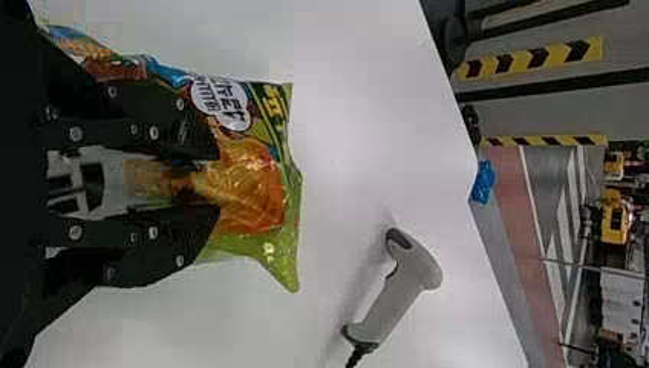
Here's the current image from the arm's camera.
Input: Guess how far the surface at column 120, row 316 is from the lens. Give it in metres. Format: JSON
Output: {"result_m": 0.25}
Input: Give me the depth of the surface at column 628, row 282. Give it in metres. Format: JSON
Output: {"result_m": 5.87}
Input: Could you work out the distance between the surface at column 534, row 55 and the surface at column 120, row 316 (metres)? Format: JSON
Output: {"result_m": 2.44}
Input: Of the two, the surface at column 527, row 322 and the surface at column 466, row 82, which is closest to the camera? Format: JSON
Output: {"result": "surface at column 466, row 82"}
Input: the depth at the surface at column 384, row 233 (metres)? Format: JSON
Output: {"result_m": 0.49}
Input: Check whether the distance from the camera to the surface at column 410, row 209 exceeds 0.37 m. Format: JSON
Output: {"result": true}
